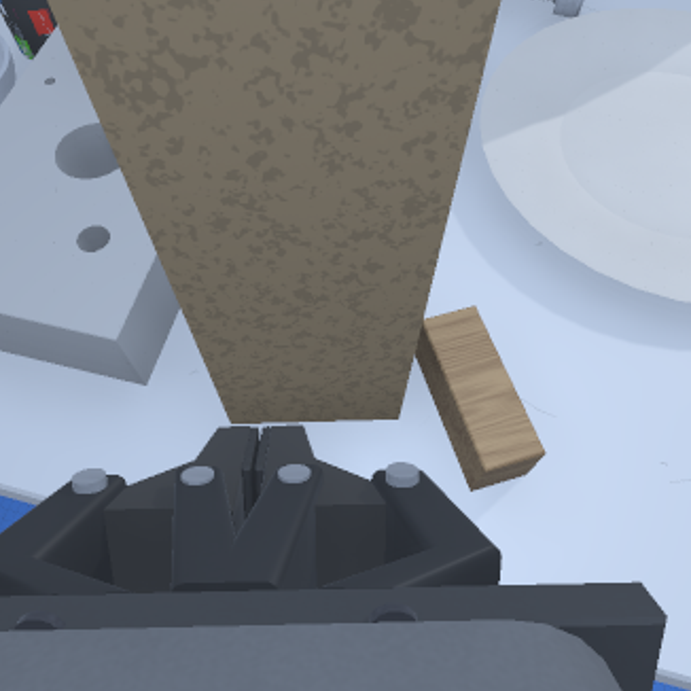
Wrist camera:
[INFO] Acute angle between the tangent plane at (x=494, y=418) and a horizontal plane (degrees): 0
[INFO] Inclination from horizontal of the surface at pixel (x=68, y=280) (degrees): 0
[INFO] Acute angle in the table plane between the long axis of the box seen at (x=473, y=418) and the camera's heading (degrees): 18
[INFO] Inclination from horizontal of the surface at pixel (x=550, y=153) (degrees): 18
